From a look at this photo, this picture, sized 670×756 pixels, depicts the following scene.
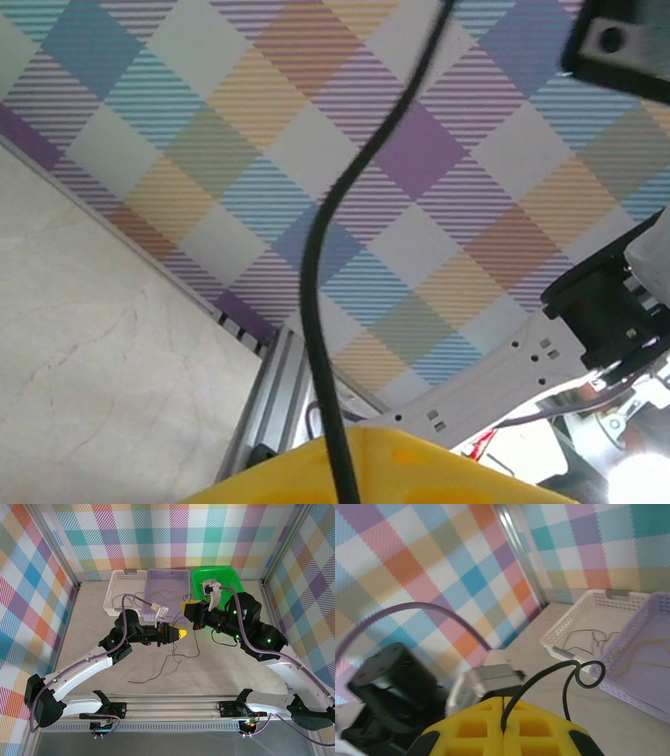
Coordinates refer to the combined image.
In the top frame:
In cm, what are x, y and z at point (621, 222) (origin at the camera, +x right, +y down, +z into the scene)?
(35.5, -3.6, 66.1)

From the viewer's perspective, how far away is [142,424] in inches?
19.48

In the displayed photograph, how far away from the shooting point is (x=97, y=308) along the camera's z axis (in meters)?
0.548

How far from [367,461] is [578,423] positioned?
1.303 meters

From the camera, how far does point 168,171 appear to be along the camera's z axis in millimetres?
690

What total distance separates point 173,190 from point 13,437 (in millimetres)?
361

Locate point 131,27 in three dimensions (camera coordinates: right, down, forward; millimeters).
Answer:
(-227, -251, 622)

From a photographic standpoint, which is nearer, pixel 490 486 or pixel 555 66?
pixel 490 486

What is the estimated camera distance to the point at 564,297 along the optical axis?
1.388 feet

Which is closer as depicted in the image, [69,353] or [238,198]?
[69,353]

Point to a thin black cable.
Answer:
[310,262]

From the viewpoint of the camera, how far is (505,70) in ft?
1.968

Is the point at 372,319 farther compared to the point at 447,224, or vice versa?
the point at 372,319

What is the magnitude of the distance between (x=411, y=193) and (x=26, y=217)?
0.418m

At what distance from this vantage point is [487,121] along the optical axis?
2.053 ft

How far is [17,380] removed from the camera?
441 millimetres

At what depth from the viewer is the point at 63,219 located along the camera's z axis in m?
0.594

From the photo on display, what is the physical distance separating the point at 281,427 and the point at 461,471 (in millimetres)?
579
